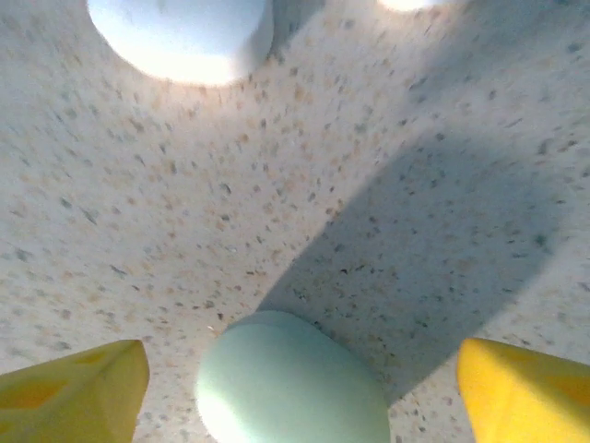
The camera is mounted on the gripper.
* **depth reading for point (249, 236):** 13 centimeters
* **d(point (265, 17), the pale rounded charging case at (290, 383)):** 11 centimeters
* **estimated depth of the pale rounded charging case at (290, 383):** 10 centimeters
